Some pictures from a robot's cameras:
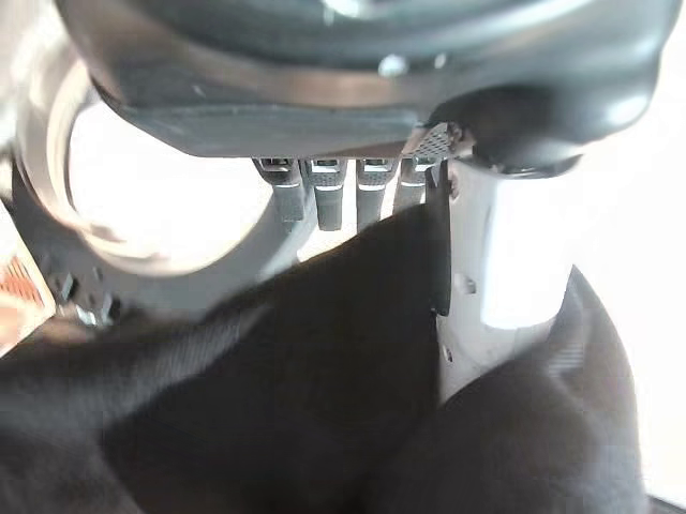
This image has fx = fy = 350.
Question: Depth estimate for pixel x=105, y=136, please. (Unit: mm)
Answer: 456 millimeters

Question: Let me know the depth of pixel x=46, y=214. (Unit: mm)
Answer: 386 millimeters

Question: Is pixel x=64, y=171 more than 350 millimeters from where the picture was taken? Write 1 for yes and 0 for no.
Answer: 1

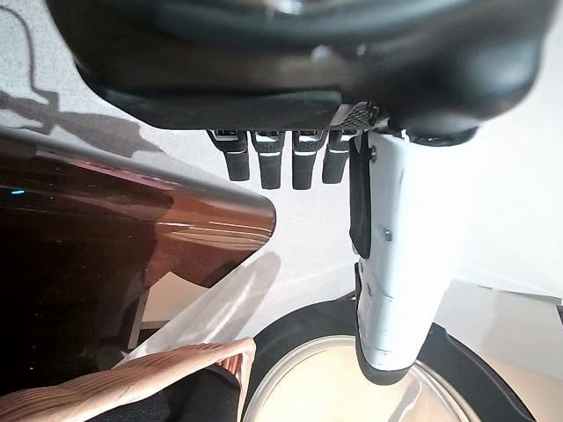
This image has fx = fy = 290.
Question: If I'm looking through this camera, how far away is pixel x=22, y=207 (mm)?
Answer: 159 millimeters

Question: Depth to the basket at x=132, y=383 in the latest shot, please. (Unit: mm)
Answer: 147 millimeters

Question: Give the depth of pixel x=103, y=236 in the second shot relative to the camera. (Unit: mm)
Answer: 196 millimeters

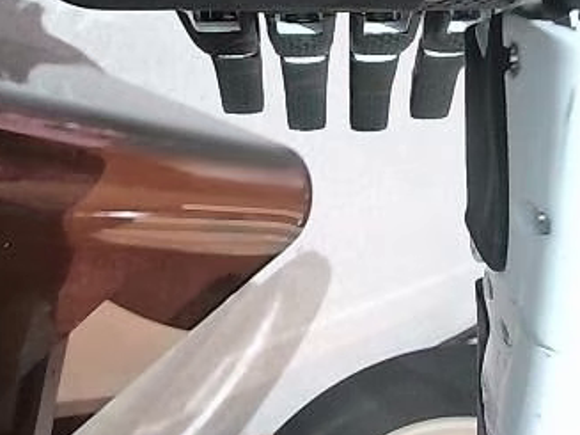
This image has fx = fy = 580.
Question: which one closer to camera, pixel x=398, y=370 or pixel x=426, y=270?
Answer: Pixel x=398, y=370

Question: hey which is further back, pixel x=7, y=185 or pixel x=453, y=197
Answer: Pixel x=453, y=197

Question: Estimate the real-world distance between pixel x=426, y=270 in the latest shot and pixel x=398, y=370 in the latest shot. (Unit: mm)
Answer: 511 millimeters

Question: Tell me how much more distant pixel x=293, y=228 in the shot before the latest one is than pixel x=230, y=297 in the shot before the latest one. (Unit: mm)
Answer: 130 millimeters

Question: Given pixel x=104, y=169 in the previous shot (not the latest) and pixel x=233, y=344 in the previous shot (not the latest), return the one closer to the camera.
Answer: Pixel x=104, y=169 in the previous shot (not the latest)

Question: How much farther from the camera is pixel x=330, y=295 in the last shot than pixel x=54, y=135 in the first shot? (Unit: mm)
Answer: 410 millimeters

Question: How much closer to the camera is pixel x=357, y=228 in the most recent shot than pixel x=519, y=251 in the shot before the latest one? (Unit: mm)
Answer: 292 millimeters

